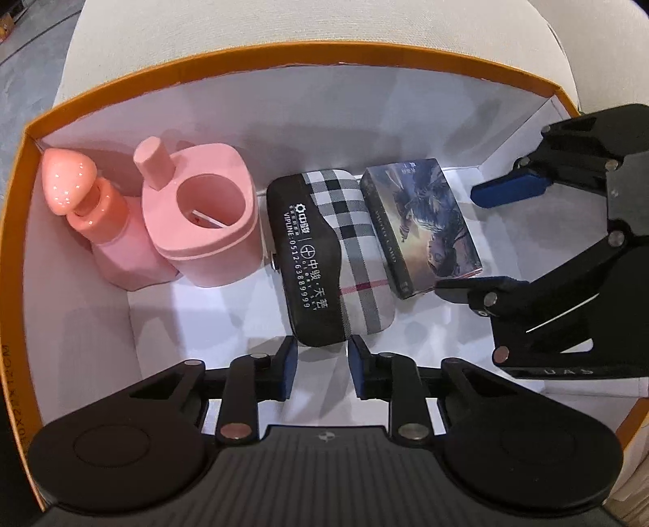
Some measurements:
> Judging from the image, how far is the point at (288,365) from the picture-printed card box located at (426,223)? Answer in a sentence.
The point at (288,365) and the picture-printed card box located at (426,223) sit about 10.0cm from each other.
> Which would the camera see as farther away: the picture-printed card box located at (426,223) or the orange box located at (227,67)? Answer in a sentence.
In this photo, of the picture-printed card box located at (426,223) and the orange box located at (227,67), the more distant one is the picture-printed card box.
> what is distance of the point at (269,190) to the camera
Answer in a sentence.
The point at (269,190) sits 15.4cm from the camera.
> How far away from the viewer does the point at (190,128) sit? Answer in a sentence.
The z-distance from the camera to the point at (190,128) is 10.3cm.
